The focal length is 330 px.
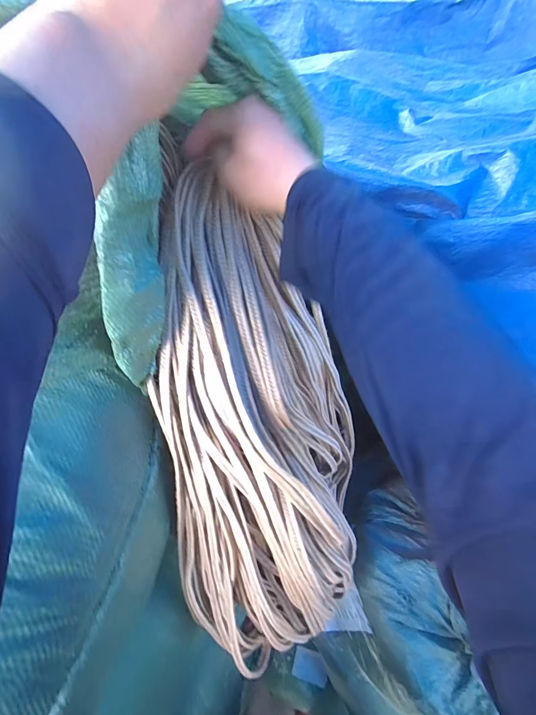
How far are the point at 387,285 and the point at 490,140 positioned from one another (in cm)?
139.3

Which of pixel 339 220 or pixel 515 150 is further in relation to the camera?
pixel 515 150

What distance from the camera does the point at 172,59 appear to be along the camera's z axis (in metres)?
0.183

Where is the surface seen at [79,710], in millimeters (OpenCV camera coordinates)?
(-173, 324, 304)

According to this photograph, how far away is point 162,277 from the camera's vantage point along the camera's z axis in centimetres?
29.2

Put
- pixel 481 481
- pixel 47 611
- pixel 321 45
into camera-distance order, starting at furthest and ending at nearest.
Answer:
pixel 321 45 → pixel 47 611 → pixel 481 481

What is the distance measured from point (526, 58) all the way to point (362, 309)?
7.525ft

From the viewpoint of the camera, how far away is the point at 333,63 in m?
1.419

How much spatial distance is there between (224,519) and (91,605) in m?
0.139

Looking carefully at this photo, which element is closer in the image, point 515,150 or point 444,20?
point 515,150

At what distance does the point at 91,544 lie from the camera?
0.979ft

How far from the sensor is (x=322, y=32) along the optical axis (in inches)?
77.05

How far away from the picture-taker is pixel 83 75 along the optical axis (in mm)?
143

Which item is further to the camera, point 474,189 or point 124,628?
point 474,189

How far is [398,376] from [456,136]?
1.459 m

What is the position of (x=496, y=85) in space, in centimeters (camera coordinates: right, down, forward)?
(95.7, -113.6, 138.6)

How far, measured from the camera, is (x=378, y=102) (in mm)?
1362

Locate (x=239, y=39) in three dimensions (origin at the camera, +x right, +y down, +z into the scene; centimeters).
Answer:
(-2.0, -21.6, 22.6)

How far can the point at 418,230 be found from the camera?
3.897 ft

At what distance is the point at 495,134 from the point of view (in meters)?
1.169

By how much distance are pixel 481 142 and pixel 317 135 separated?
4.213ft

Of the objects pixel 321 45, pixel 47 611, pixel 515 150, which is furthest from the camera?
pixel 321 45

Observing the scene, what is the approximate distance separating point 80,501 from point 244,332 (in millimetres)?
216
